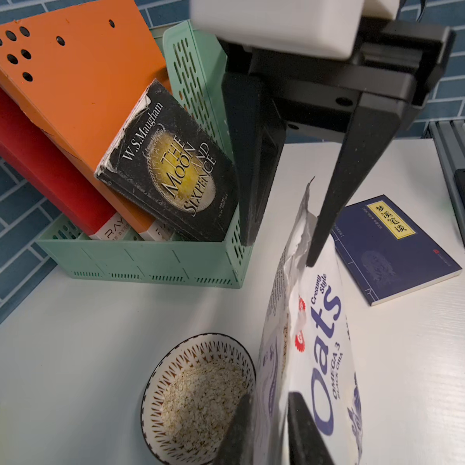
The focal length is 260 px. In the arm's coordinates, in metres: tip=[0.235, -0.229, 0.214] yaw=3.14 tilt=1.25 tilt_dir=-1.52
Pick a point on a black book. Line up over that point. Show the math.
Black book: pixel (164, 165)
Where the gripper would land: (271, 397)
Error right in the image ≈ -0.139 m
Error up in the image ≈ 0.266 m
Image right, in the arm's axes = (cos(yaw), sin(yaw)) = (cos(3.14), sin(3.14)) = (-1.000, 0.002)
Image up, in the arm's axes = (-sin(yaw), cos(yaw)) = (-0.002, -1.000)
Move = error right * image right + error up * image up = -0.139 * (-1.000, 0.002) + 0.266 * (-0.002, -1.000) = (0.138, -0.266) m
New position = tip + move = (0.235, -0.229) + (0.138, -0.266) = (0.373, -0.495) m
Length of the move = sqrt(0.138^2 + (-0.266)^2) = 0.300 m
Lined up before the move (within 0.02 m)? 0.300 >= 0.02, so no
